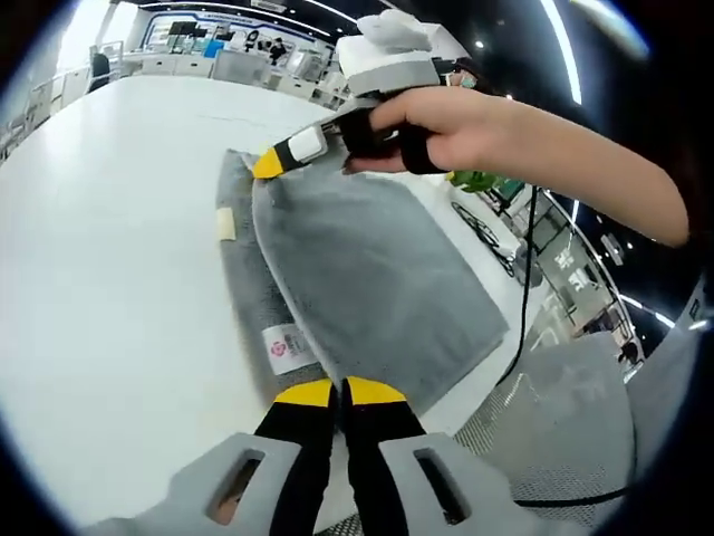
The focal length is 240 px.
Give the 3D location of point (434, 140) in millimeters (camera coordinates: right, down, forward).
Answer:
(58, -94, 142)

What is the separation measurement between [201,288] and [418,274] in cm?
22.9

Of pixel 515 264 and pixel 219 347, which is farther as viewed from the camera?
pixel 515 264

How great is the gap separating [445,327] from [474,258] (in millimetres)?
296

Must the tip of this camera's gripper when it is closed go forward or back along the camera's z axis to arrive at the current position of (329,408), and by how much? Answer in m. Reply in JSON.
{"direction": "back", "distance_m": 0.039}

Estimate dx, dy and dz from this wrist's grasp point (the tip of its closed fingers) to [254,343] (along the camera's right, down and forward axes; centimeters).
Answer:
(-5.7, -0.7, 0.7)

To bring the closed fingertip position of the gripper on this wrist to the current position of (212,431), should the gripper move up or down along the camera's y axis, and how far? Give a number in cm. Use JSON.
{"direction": "down", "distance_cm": 3.2}

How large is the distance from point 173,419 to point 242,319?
7.8 cm

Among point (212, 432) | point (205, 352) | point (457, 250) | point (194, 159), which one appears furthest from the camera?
point (457, 250)

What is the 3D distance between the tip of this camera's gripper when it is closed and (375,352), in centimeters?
4.4

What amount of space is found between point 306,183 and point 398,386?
0.828 ft

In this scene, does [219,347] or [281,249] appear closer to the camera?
[219,347]

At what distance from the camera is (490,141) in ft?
0.351

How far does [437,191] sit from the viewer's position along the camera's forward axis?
72.6 cm

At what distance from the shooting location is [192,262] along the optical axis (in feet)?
0.468

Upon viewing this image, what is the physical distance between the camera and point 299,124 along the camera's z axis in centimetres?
50.3

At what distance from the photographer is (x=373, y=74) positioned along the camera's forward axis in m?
0.118

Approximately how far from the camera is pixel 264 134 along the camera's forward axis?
36.3 cm

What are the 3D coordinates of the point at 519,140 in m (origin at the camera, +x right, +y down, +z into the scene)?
(0.095, -0.075, 0.094)

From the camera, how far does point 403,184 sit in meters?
0.513

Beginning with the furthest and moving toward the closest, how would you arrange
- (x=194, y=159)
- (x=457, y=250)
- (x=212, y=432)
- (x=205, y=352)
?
1. (x=457, y=250)
2. (x=194, y=159)
3. (x=205, y=352)
4. (x=212, y=432)

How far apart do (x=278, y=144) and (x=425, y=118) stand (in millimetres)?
117

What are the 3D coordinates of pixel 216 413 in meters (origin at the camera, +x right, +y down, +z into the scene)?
(-0.071, 0.074, 0.094)

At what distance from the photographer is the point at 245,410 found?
10.3cm

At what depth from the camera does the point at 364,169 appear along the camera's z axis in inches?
7.86

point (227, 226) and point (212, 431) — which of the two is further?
point (227, 226)

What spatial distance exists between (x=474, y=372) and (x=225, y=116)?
59.4 centimetres
